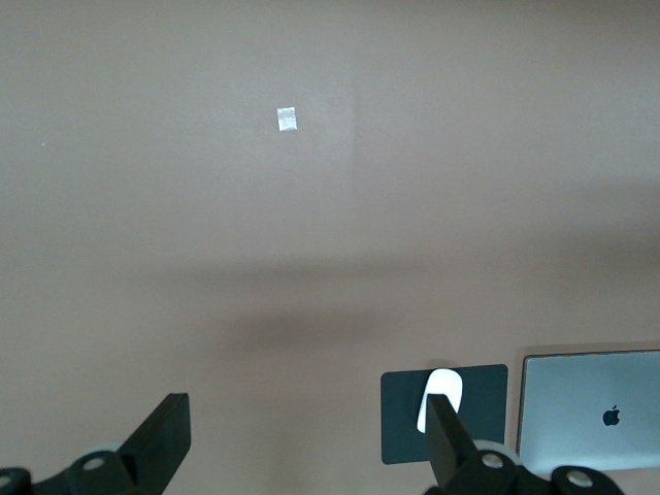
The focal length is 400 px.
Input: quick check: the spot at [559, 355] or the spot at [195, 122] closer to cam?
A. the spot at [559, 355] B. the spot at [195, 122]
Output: B. the spot at [195, 122]
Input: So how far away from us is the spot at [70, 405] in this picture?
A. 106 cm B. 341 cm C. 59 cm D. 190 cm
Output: C. 59 cm
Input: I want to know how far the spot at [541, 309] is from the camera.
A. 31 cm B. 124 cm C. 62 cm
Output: C. 62 cm
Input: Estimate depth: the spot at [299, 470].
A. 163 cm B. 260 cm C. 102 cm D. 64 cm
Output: D. 64 cm
